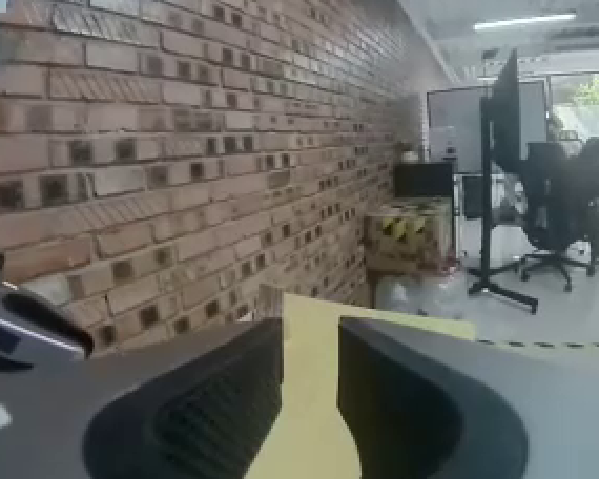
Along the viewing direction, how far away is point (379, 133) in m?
1.86
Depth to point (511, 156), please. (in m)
1.60
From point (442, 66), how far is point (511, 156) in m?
3.97
